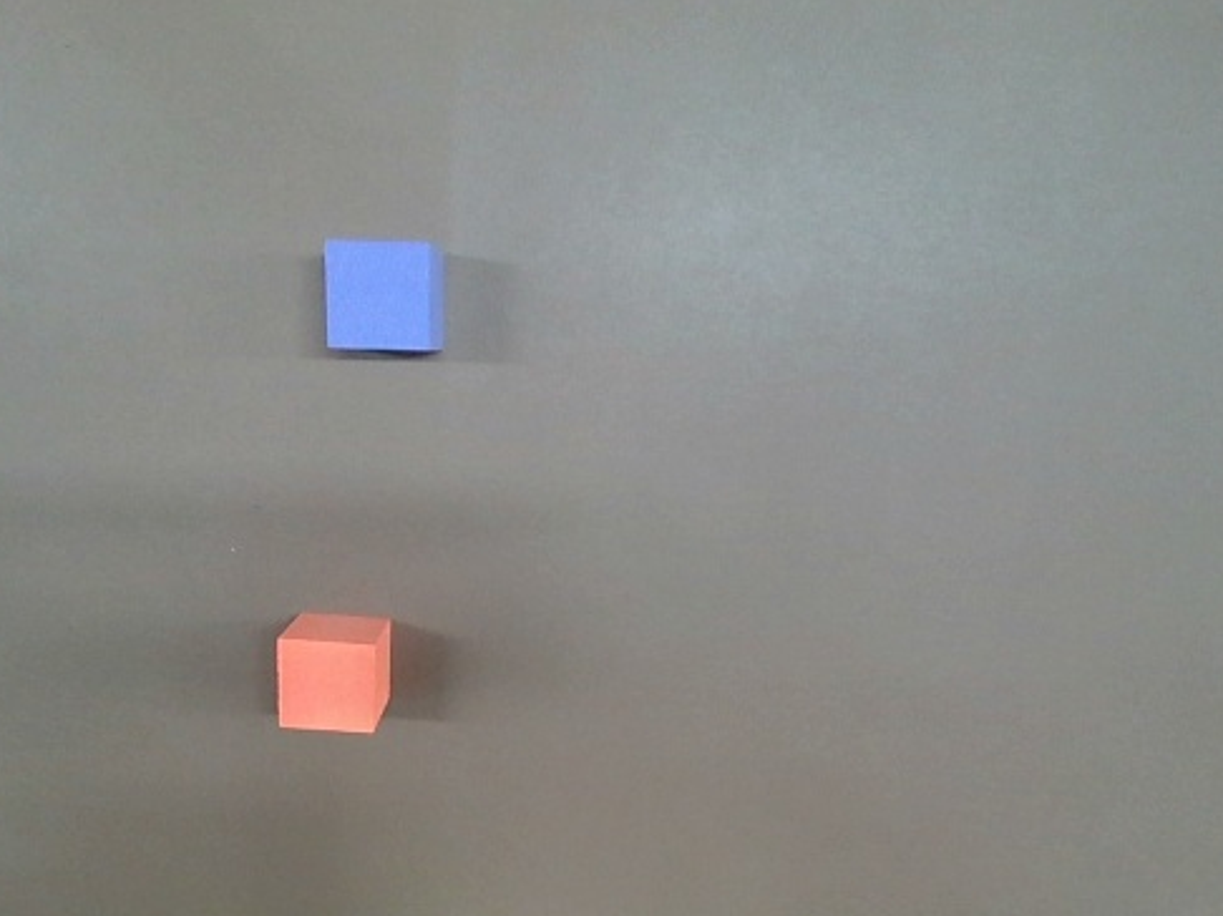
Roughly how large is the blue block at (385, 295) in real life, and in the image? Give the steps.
Physical span ~ 6.7 cm
Endpoints: (325, 295), (441, 295)
Apparent span = 441 - 325 = 116 px
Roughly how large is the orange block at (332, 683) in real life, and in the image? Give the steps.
Physical span ~ 7.7 cm
Endpoints: (331, 731), (335, 615)
Apparent span = sqrt((335 - 331)**2 + (731 - 615)**2) = 116 px
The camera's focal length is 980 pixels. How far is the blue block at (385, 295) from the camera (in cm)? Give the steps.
Depth = focal length * physical span / apparent span = 980 * 6.7 / 116 = 56.6 cm
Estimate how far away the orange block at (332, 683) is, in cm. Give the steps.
Depth = focal length * physical span / apparent span = 980 * 7.7 / 116 = 65.1 cm
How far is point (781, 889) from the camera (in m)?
0.724
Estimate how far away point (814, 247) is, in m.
0.602
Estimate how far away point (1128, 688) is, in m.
0.677
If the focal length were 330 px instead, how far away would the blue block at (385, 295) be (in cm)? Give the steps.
Depth = focal length * physical span / apparent span = 330 * 6.7 / 116 = 19.1 cm
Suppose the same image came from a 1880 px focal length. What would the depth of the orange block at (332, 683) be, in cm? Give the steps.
Depth = focal length * physical span / apparent span = 1880 * 7.7 / 116 = 124.8 cm
